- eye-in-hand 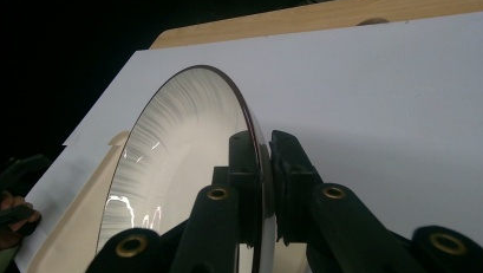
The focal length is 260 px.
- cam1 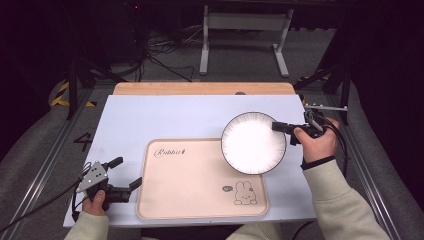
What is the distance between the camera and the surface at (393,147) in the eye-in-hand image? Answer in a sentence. Looking through the camera, the surface at (393,147) in the eye-in-hand image is about 236mm away.
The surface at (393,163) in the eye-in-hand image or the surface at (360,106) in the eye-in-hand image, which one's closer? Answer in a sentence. Checking the surface at (360,106) in the eye-in-hand image against the surface at (393,163) in the eye-in-hand image, the one with less depth is the surface at (393,163) in the eye-in-hand image.
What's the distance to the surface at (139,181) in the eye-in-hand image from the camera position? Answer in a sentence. The camera is separated from the surface at (139,181) in the eye-in-hand image by 205mm.
